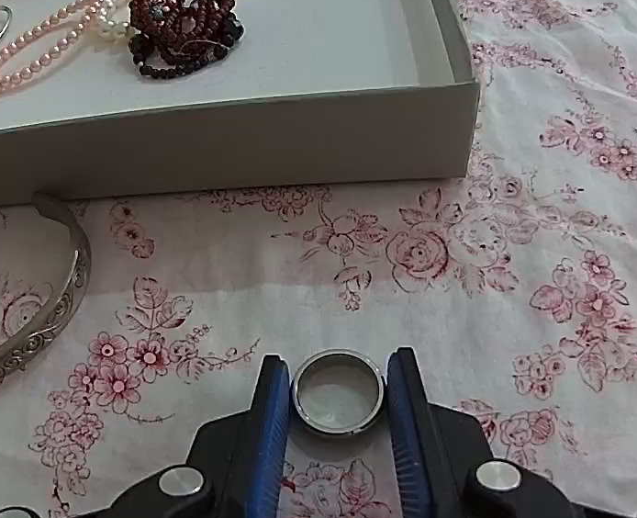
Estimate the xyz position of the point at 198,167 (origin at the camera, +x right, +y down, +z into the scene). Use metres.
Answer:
(-0.034, -0.026, 0.159)

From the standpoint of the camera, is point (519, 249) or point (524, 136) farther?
point (524, 136)

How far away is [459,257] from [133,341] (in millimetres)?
89

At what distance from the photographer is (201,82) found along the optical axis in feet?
0.668

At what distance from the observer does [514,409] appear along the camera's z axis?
12.2 centimetres

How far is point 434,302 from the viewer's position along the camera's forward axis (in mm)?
141

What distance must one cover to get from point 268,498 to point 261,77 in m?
0.157

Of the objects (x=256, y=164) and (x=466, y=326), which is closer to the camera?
(x=466, y=326)

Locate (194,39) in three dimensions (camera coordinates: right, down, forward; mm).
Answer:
(-49, -84, 204)

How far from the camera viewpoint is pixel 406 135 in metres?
0.149

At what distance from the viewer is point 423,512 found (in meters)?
0.076

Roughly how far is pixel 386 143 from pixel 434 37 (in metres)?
0.064

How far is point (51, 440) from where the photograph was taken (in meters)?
0.126

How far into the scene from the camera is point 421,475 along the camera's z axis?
84mm

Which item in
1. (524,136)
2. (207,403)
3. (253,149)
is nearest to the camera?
(207,403)

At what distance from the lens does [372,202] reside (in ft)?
0.534

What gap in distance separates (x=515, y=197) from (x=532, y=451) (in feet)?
0.251

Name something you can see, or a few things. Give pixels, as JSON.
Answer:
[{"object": "silver ring", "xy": [338, 393]}]
